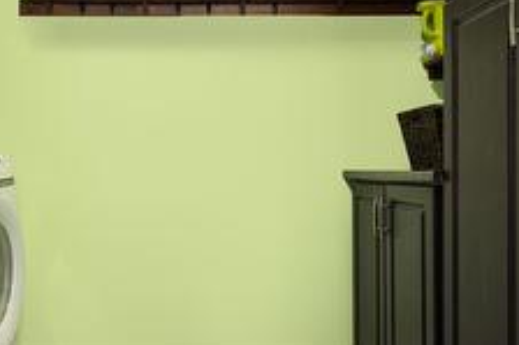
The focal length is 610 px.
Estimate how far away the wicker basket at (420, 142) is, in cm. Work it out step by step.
Edge pixels: (420, 105), (420, 171)
Physical size ≈ 20.1 cm
Size in pixels = 171 - 105 = 66 px
Distance from the camera = focal length · physical size / size in pixels = 610 · 20.1 / 66 = 185.8 cm
